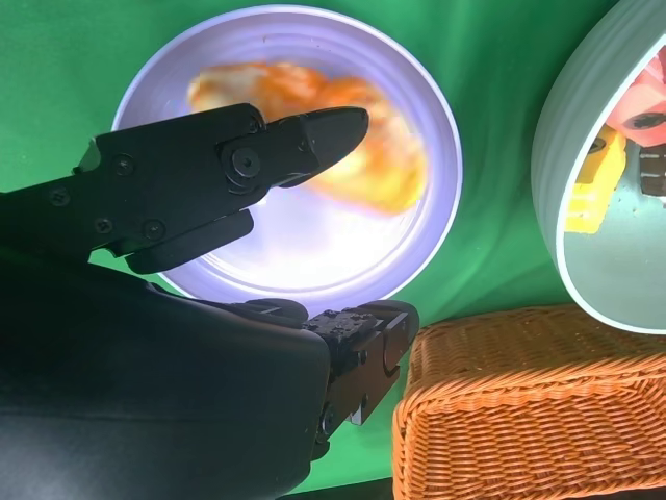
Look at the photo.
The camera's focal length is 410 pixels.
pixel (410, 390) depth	271 mm
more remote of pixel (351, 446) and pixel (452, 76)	pixel (351, 446)
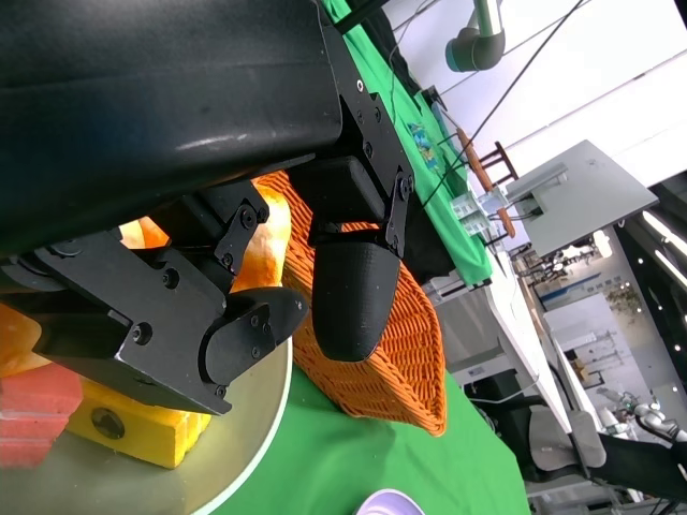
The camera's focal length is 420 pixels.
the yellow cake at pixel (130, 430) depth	171 mm
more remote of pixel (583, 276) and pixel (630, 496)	pixel (583, 276)
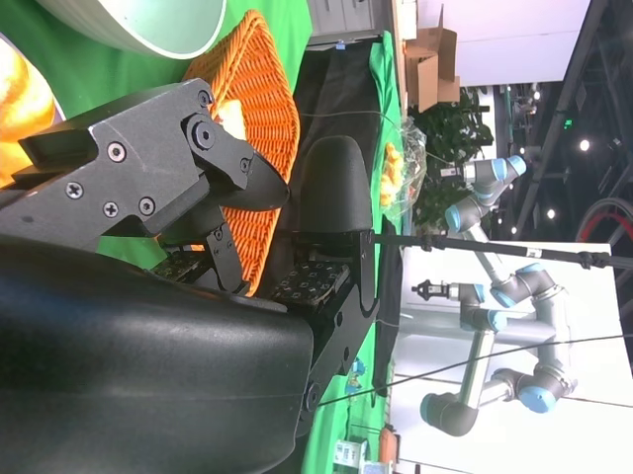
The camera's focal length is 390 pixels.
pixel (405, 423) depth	1722 mm
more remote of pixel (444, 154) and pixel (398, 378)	pixel (444, 154)
